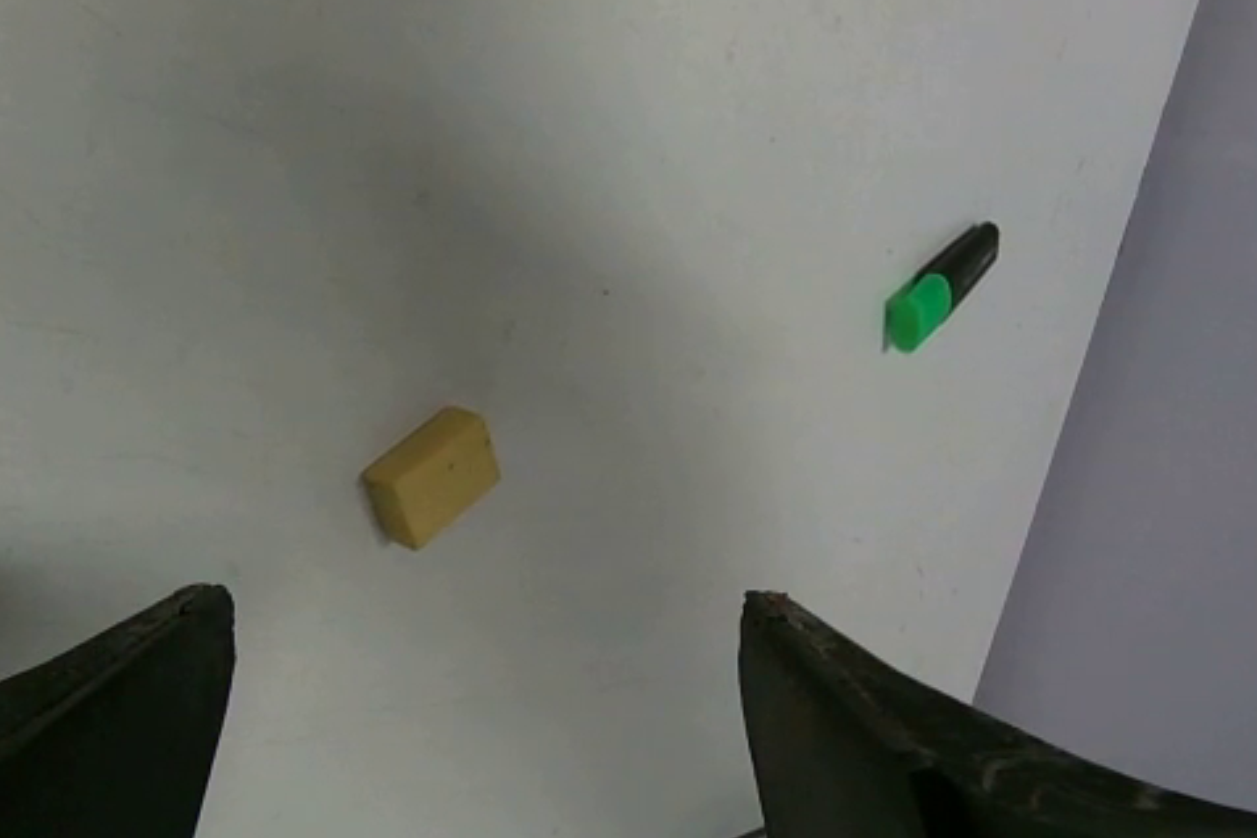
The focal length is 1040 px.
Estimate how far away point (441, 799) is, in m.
0.318
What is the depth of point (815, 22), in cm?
35.5
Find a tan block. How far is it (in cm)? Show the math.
Pixel: (436, 473)
Endpoints: (380, 520), (485, 432)
Span in pixels = sqrt((485 - 380)^2 + (520 - 432)^2) = 137 px
Actual span: about 3.5 cm
Depth = focal length * actual span / span in pixels = 1040 * 3.5 / 137 = 26.6 cm
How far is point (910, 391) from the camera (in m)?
0.518
